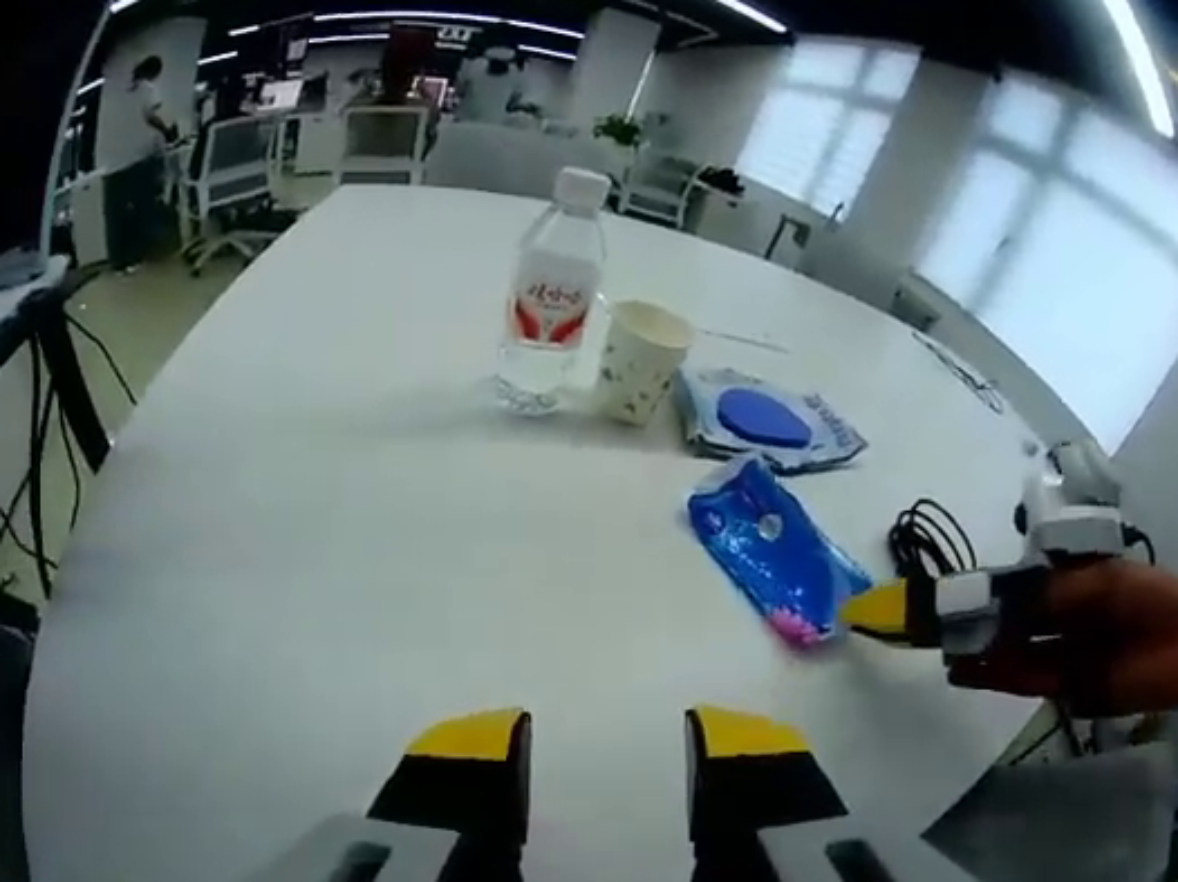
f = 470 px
Of the plastic-wrapped bottle and the paper cup, the one with the larger depth is the paper cup.
The width of the paper cup is 5.3 cm.
The small blue packet at (758, 531) sits 30.6 cm from the camera.
